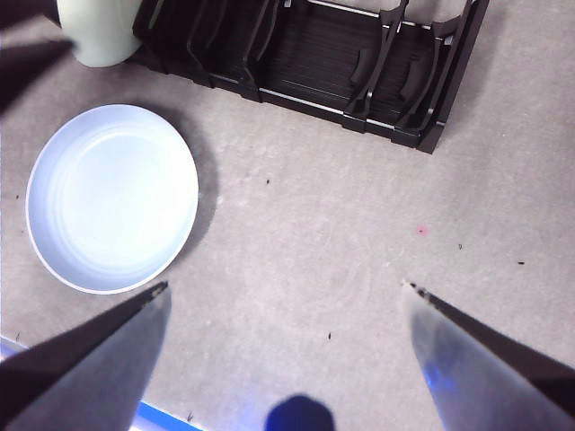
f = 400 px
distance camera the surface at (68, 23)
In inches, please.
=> 12.7
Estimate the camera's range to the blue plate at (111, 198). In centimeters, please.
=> 45.0
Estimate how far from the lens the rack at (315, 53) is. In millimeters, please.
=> 420
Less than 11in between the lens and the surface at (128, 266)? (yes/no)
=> No
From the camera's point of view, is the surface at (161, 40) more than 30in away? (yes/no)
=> No
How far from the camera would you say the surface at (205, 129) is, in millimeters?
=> 440
